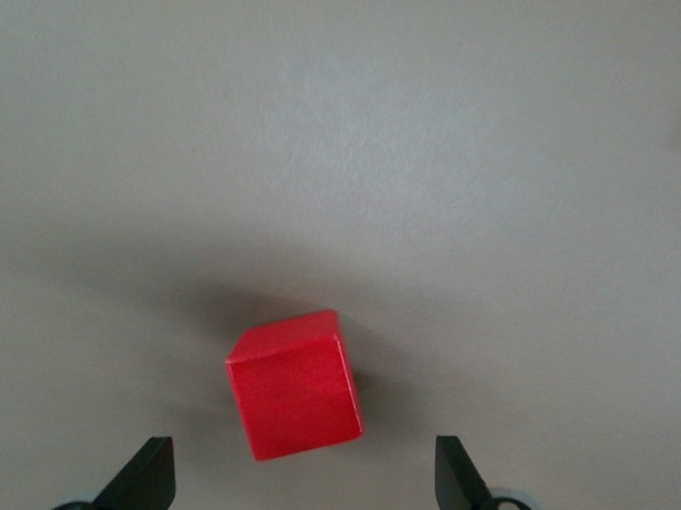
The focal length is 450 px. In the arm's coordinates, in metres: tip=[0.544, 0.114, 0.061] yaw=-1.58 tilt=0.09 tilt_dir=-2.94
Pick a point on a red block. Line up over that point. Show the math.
Red block: at (290, 374)
Spot straight below the gripper: (307, 418)
Offset right in the image: about -0.006 m
Offset up in the image: about 0.020 m
Image right, in the arm's axes = (cos(yaw), sin(yaw)) = (cos(-1.58), sin(-1.58)) = (-0.009, -1.000)
Image up, in the arm's axes = (-sin(yaw), cos(yaw)) = (1.000, -0.009)
Move = offset right * image right + offset up * image up = -0.006 * (-0.009, -1.000) + 0.020 * (1.000, -0.009) = (0.020, 0.006) m
Target = tip + move = (0.544, 0.114) + (0.020, 0.006) = (0.564, 0.120) m
Length of the move = sqrt(0.020^2 + 0.006^2) = 0.021 m
Lined up to begin with (within 0.02 m)? 0.021 >= 0.02, so no
